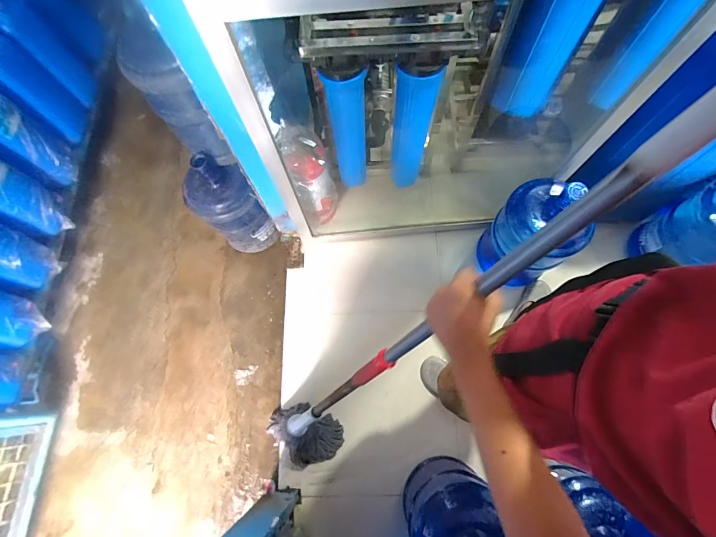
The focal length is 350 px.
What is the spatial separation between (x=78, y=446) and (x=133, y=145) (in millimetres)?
1236

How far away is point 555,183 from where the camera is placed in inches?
40.63

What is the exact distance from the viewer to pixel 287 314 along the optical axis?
1.298 metres

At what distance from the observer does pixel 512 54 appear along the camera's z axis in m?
0.980

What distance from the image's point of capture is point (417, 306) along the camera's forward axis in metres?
1.304

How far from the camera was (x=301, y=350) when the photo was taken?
1.239m

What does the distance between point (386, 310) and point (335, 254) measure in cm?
28.6

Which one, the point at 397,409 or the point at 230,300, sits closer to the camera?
the point at 397,409

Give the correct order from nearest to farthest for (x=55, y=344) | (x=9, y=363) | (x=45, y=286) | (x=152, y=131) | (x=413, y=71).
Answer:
(x=413, y=71) < (x=9, y=363) < (x=45, y=286) < (x=55, y=344) < (x=152, y=131)

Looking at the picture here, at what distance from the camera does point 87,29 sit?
1332mm

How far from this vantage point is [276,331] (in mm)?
1332

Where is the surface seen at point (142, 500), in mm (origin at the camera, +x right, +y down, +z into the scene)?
(-725, 779, 1176)

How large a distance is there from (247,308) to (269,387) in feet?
1.023

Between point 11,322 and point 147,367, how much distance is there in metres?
0.412

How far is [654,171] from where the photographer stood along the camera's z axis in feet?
0.893

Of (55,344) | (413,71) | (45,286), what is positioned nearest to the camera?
(413,71)

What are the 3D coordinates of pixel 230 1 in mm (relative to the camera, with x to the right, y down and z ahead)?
(-188, -392, 515)

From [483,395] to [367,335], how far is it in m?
0.901

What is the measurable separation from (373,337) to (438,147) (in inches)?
33.94

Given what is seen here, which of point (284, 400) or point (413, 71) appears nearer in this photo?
point (413, 71)

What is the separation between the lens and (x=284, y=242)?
1419 millimetres

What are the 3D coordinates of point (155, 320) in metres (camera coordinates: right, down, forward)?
(-0.773, 0.197, 1.334)
